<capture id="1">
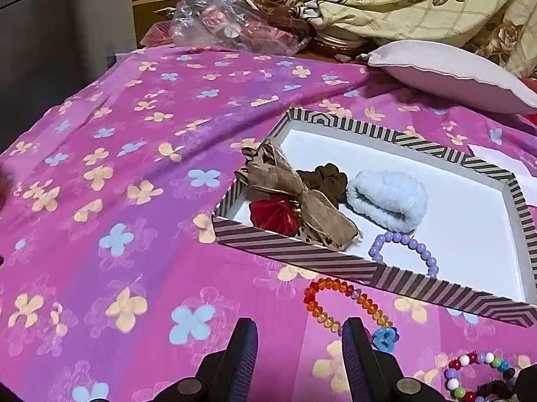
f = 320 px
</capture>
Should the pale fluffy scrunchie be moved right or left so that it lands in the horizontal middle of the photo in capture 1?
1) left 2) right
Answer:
1
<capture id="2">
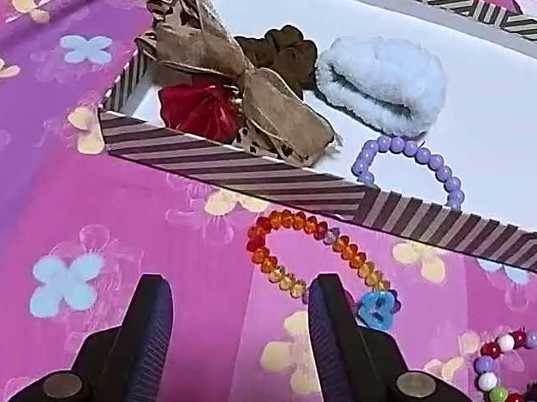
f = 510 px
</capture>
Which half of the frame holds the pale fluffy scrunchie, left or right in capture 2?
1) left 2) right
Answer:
2
